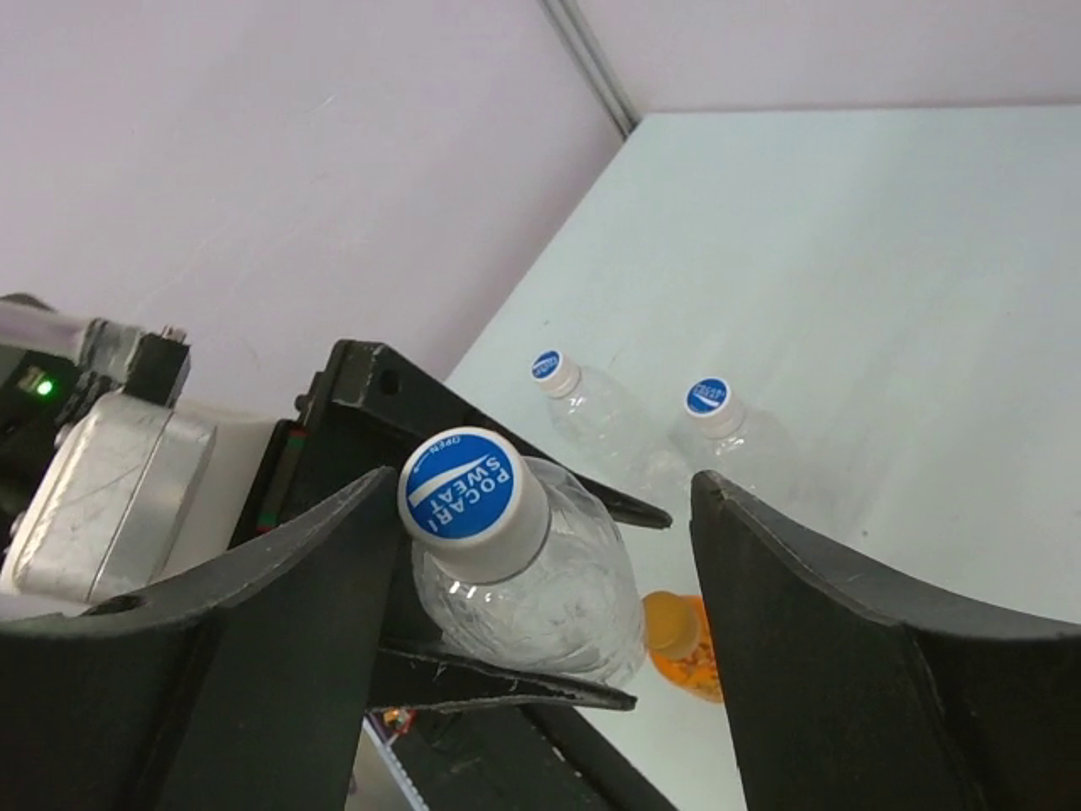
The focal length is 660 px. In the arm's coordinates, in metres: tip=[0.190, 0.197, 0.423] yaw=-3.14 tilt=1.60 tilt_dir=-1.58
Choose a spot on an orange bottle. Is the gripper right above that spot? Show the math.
Orange bottle: pixel (678, 625)
Going straight down, the gripper lands at: (542, 484)
Error right in the picture ≈ -0.085 m, ignoring height (the point only appears right of the landing spot because of the viewpoint)
Error up in the picture ≈ 0.087 m, ignoring height (the point only appears below the landing spot because of the viewpoint)
Picture right, in the arm's axes = (cos(yaw), sin(yaw)) = (cos(-3.14), sin(-3.14)) = (-1.000, -0.002)
Picture up, in the arm's axes = (-sin(yaw), cos(yaw)) = (0.002, -1.000)
Move = error right × picture right + error up × picture up = -0.085 × (-1.000, -0.002) + 0.087 × (0.002, -1.000) = (0.085, -0.087) m
New position = tip + move = (0.190, 0.197) + (0.085, -0.087) = (0.275, 0.110) m
Length of the move = √(0.085² + (-0.087)²) = 0.122 m
Lined up (within 0.02 m)? 0.122 ≥ 0.02, so no
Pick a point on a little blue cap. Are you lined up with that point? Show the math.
Little blue cap: pixel (715, 409)
Going straight down, the gripper lands at: (542, 484)
Error right in the picture ≈ -0.007 m, ignoring height (the point only appears right of the landing spot because of the viewpoint)
Error up in the picture ≈ 0.162 m
Picture right, in the arm's axes = (cos(yaw), sin(yaw)) = (cos(-3.14), sin(-3.14)) = (-1.000, -0.002)
Picture up, in the arm's axes = (-sin(yaw), cos(yaw)) = (0.002, -1.000)
Move = error right × picture right + error up × picture up = -0.007 × (-1.000, -0.002) + 0.162 × (0.002, -1.000) = (0.007, -0.162) m
New position = tip + move = (0.190, 0.197) + (0.007, -0.162) = (0.197, 0.035) m
Length of the move = √(0.007² + (-0.162)²) = 0.162 m
Lined up (within 0.02 m)? 0.162 ≥ 0.02, so no
